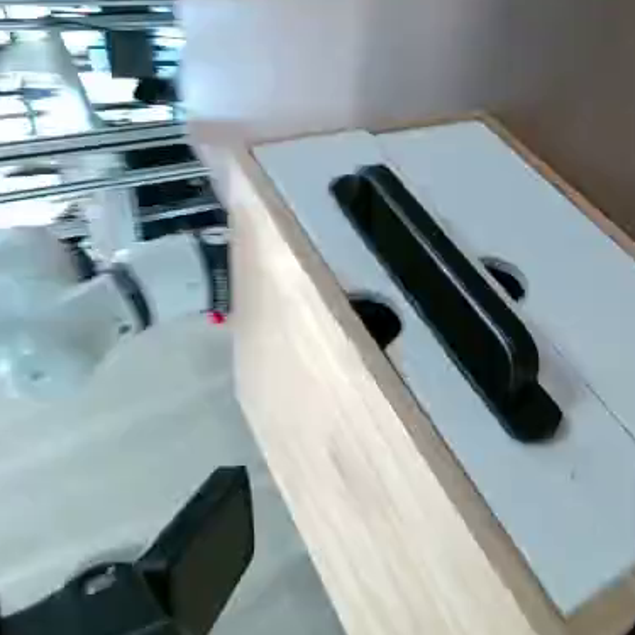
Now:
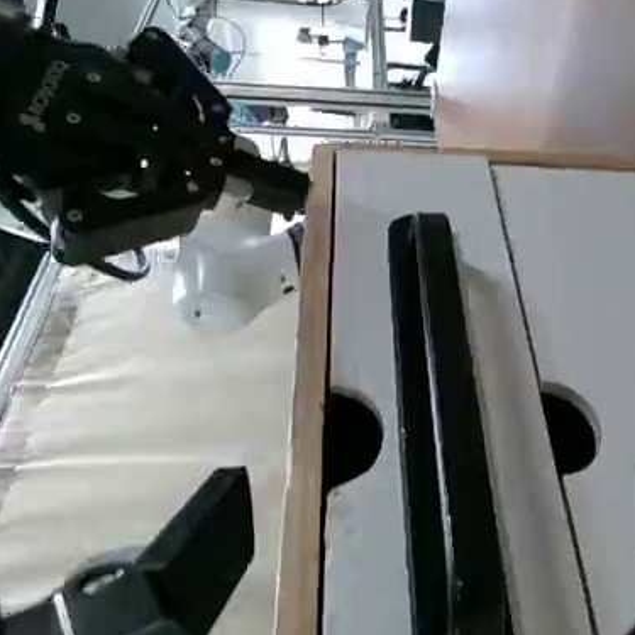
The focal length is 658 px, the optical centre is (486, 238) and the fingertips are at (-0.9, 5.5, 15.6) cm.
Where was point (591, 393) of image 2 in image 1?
[508, 255]
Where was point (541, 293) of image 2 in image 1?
[447, 208]
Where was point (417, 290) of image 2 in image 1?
[388, 214]
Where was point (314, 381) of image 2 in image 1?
[335, 292]
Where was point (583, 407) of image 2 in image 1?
[504, 267]
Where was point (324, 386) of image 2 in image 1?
[343, 295]
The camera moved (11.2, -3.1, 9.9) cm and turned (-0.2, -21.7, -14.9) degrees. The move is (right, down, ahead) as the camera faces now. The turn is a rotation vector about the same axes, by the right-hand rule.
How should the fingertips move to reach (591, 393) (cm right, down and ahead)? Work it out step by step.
Match in image 1: (508, 255)
Lens distortion: small
Corrected for the turn = (508, 255) rotated by (0.2, 21.7, 14.9) degrees = (765, 294)
Shift in x = 765 - 591 = 174 px
Pixels from centre = 765 - 486 = 279 px
Depth = (focal length * move right - pixels from centre * move ahead) / shift = (658 * 11.2 - 279 * 9.9) / 174 = (7369.6 - 2762.1) / 174 = 4607.5 / 174 = 26.5 cm
Right of the camera = (x - centre x) * depth / focal length = (591 - 486) * 26.5 / 658 = 4.2 cm
Down from the camera = (y - centre y) * depth / focal length = (393 - 238) * 26.5 / 658 = 6.2 cm
Offset = (right, down, depth) - fingertips = (4.2, 6.2, 26.5) - (-0.9, 5.5, 15.6) = (5.1, 0.7, 10.9) cm
Would closing now pinch that exact spot? no
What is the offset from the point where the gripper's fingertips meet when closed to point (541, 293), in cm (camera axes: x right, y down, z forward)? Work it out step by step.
Match in image 1: (447, 208)
Lens distortion: small
Corrected for the turn = (447, 208) rotated by (0.2, 21.7, 14.9) degrees = (711, 228)
Shift in x = 711 - 541 = 170 px
Pixels from centre = 711 - 486 = 225 px
Depth = (focal length * move right - pixels from centre * move ahead) / shift = (658 * 11.2 - 225 * 9.9) / 170 = (7369.6 - 2227.5) / 170 = 5142.1 / 170 = 30.2 cm
Right of the camera = (x - centre x) * depth / focal length = (541 - 486) * 30.2 / 658 = 2.5 cm
Down from the camera = (y - centre y) * depth / focal length = (293 - 238) * 30.2 / 658 = 2.5 cm
Offset = (right, down, depth) - fingertips = (2.5, 2.5, 30.2) - (-0.9, 5.5, 15.6) = (3.4, -3.0, 14.6) cm
Would closing now pinch that exact spot? no
